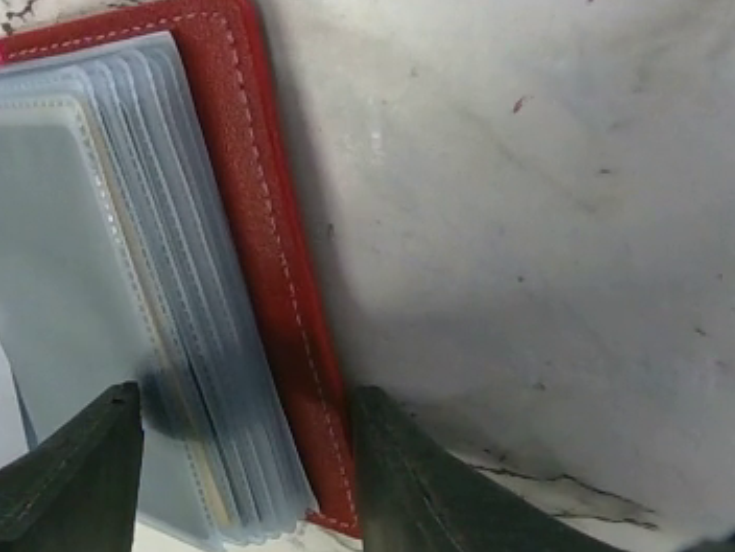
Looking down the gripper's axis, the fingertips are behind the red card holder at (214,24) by 1.1 inches.
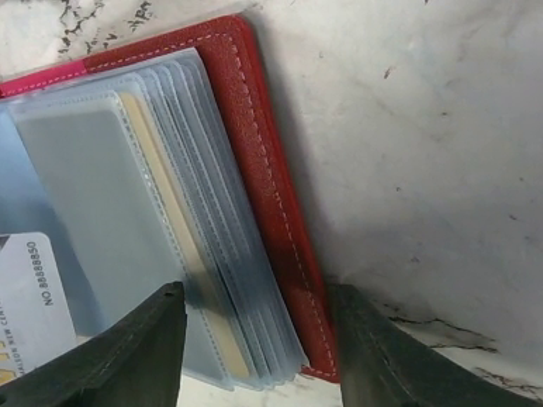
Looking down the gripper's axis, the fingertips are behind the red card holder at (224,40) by 1.2 inches.
